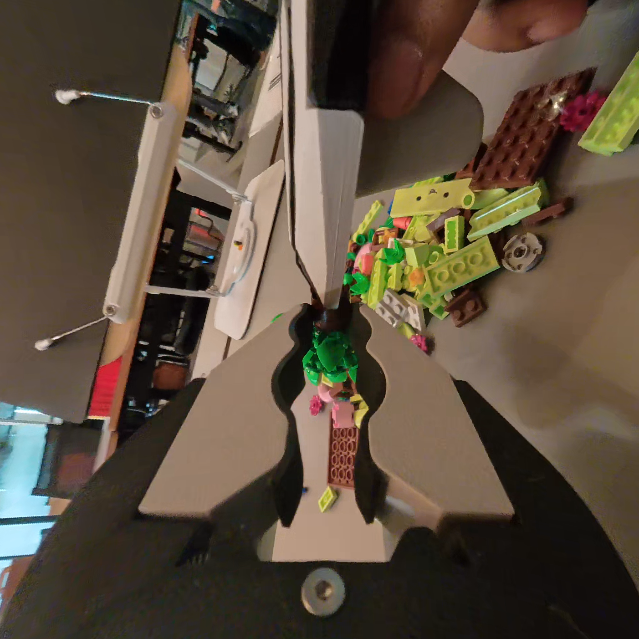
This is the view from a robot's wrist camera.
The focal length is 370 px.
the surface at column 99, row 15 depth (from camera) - 0.348 m
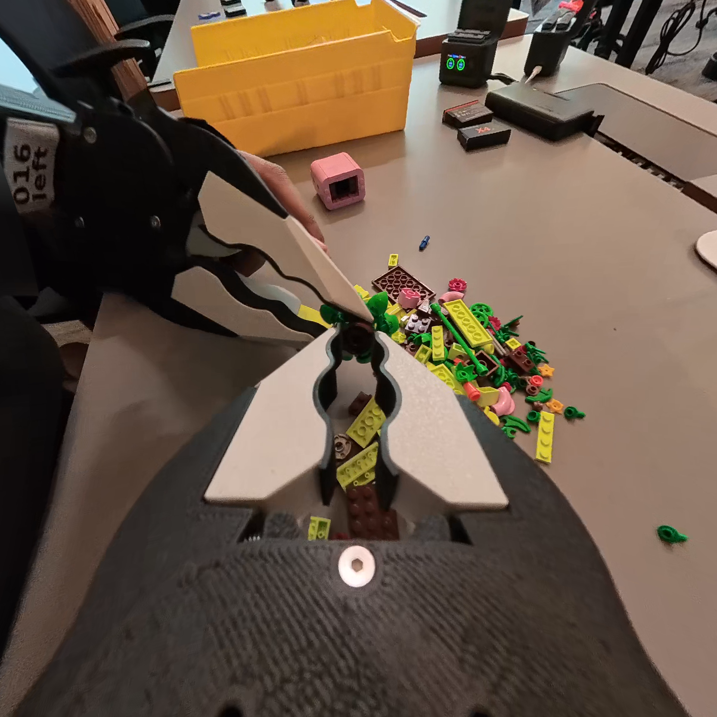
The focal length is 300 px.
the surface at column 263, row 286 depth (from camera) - 0.194 m
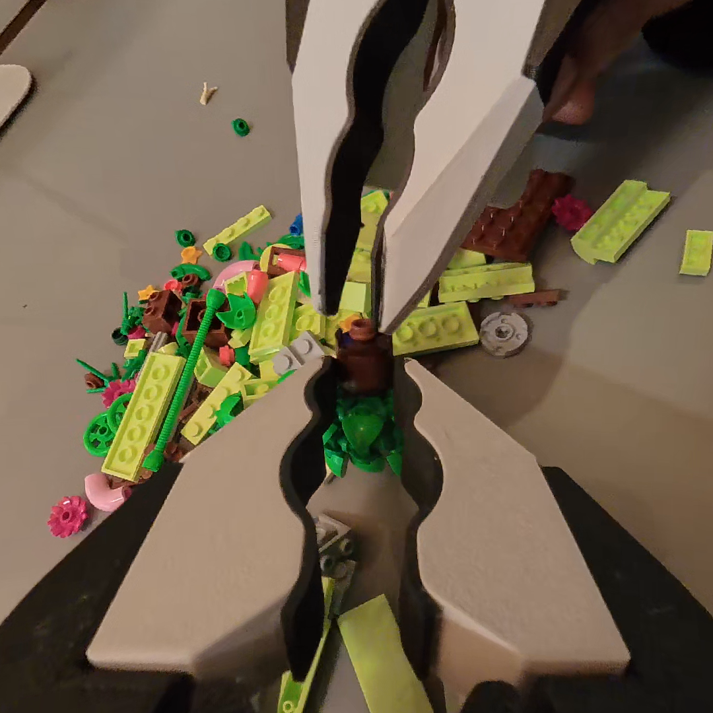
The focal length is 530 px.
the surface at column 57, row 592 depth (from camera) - 0.069 m
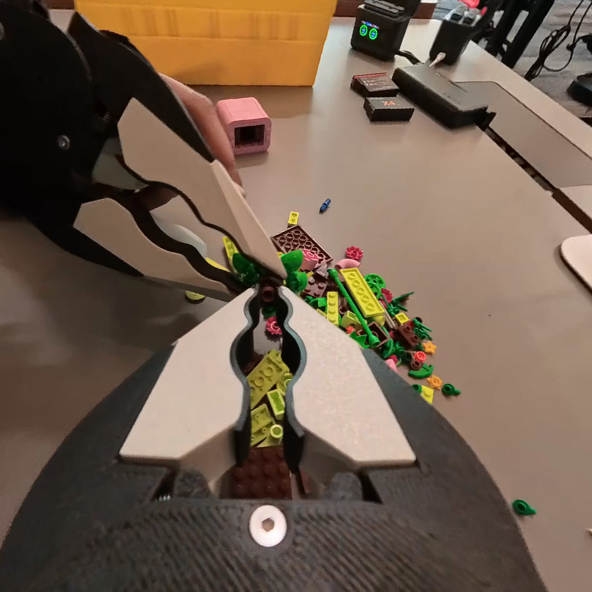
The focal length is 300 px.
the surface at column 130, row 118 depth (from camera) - 0.128 m
